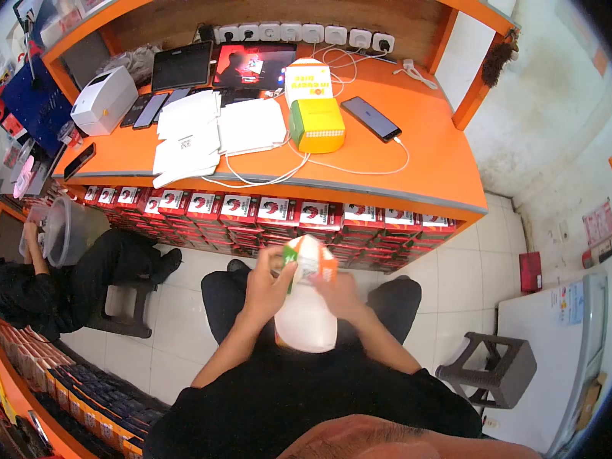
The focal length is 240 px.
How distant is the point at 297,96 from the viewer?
0.484 meters

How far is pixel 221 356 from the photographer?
0.354m

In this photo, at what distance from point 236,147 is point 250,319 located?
364 millimetres

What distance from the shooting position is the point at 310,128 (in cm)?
44.1

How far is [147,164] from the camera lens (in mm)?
466

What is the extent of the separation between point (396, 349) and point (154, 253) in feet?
3.871

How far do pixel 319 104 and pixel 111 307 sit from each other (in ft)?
4.476

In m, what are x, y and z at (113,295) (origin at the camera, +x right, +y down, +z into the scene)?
(-1.036, 0.366, 0.912)

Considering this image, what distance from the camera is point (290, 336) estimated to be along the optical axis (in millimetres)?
387

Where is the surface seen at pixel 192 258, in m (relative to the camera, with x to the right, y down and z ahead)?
(-0.651, 0.170, 1.227)

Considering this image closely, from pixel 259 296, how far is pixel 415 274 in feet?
3.645

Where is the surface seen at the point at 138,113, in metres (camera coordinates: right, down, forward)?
(-0.539, -0.383, 0.549)

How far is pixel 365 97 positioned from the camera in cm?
72.1

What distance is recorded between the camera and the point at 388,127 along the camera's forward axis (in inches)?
21.29

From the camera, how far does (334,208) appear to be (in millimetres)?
673

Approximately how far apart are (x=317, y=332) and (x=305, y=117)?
419mm

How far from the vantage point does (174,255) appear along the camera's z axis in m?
1.186

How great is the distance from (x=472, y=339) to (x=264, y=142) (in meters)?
1.445
